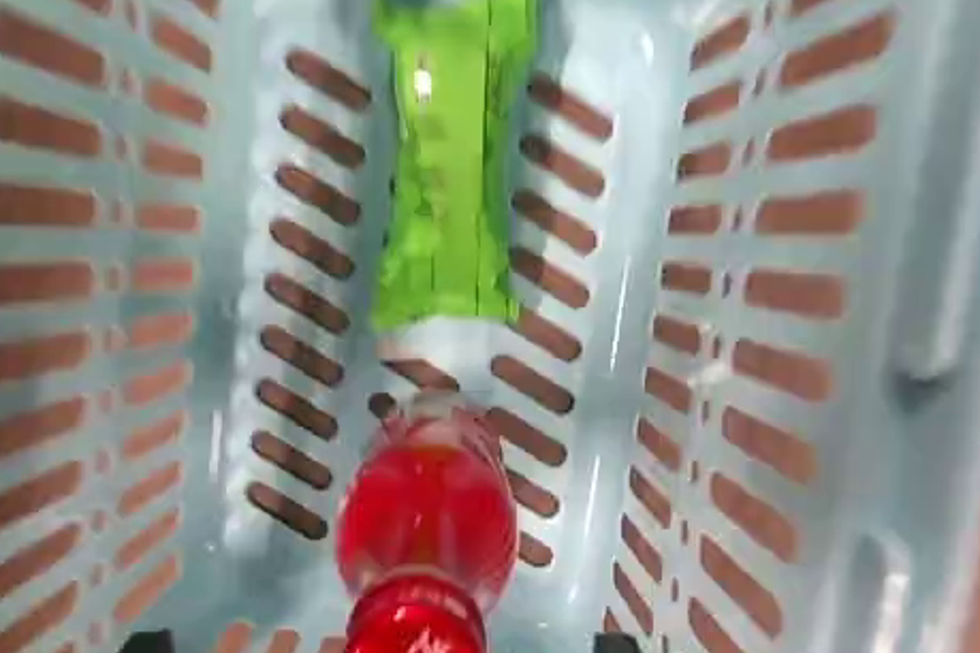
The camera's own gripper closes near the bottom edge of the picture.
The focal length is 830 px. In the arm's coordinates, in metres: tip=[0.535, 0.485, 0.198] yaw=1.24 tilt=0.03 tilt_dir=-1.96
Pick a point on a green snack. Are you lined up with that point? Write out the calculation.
Green snack: at (462, 58)
Going straight down, the gripper lands at: (389, 651)
Gap right in the picture ≈ 0.014 m
Gap up in the picture ≈ 0.142 m
Picture right, in the arm's axes = (cos(yaw), sin(yaw)) = (cos(1.24), sin(1.24)) = (0.325, 0.946)
Picture up, in the arm's axes = (-sin(yaw), cos(yaw)) = (-0.946, 0.325)
Move = gap right * picture right + gap up * picture up = 0.014 * (0.325, 0.946) + 0.142 * (-0.946, 0.325) = (-0.130, 0.059) m
Target = tip + move = (0.535, 0.485) + (-0.130, 0.059) = (0.405, 0.544) m
Distance to move = sqrt((-0.130)^2 + 0.059^2) = 0.143 m
Lined up (within 0.02 m)? 0.143 >= 0.02, so no
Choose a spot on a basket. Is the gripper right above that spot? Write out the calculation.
Basket: at (82, 144)
Going straight down, the gripper lands at: (389, 651)
Gap right in the picture ≈ -0.089 m
Gap up in the picture ≈ 0.106 m
Picture right, in the arm's axes = (cos(yaw), sin(yaw)) = (cos(1.24), sin(1.24)) = (0.325, 0.946)
Picture up, in the arm's axes = (-sin(yaw), cos(yaw)) = (-0.946, 0.325)
Move = gap right * picture right + gap up * picture up = -0.089 * (0.325, 0.946) + 0.106 * (-0.946, 0.325) = (-0.129, -0.050) m
Target = tip + move = (0.535, 0.485) + (-0.129, -0.050) = (0.406, 0.435) m
Distance to move = sqrt((-0.129)^2 + (-0.050)^2) = 0.138 m
Lined up (within 0.02 m)? 0.138 >= 0.02, so no
